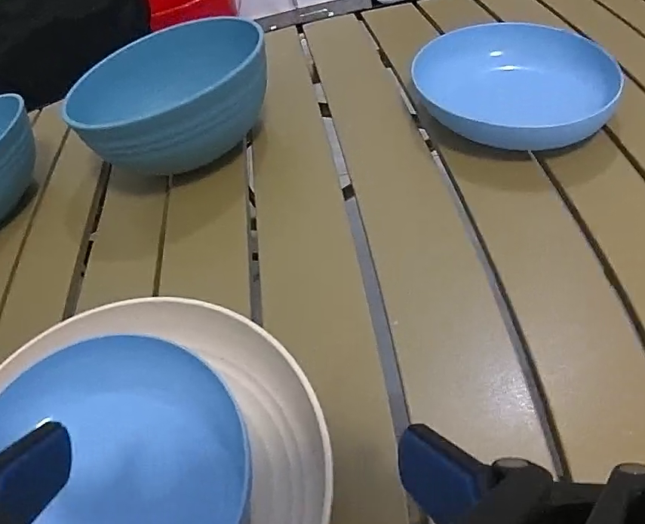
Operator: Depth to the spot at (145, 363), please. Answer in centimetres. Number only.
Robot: 20.4
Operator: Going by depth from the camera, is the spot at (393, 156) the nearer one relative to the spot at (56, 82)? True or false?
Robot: true
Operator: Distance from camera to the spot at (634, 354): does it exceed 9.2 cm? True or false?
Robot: true
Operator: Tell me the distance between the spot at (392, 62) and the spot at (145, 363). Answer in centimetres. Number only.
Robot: 33.3
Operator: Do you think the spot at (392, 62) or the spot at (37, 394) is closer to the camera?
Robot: spot at (37, 394)
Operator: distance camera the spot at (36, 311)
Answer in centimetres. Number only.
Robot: 32.1
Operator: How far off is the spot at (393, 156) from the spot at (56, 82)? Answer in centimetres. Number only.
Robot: 78.0
